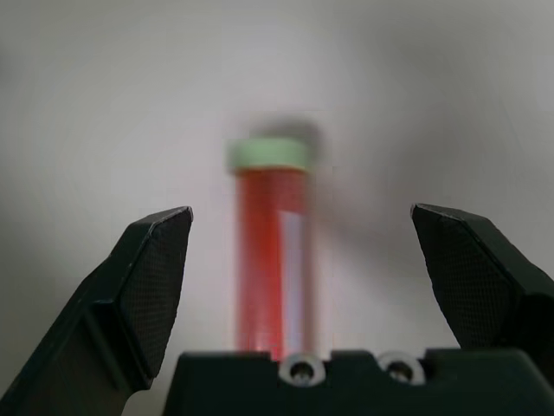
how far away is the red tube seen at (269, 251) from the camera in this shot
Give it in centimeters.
Roughly 13.8 cm.
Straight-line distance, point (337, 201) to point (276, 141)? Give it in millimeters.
Roughly 39 mm.
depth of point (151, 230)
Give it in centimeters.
Roughly 7.5 cm.
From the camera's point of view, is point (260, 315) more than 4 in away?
Yes.
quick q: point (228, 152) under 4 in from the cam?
No.
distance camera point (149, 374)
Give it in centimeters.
Roughly 6.9 cm.
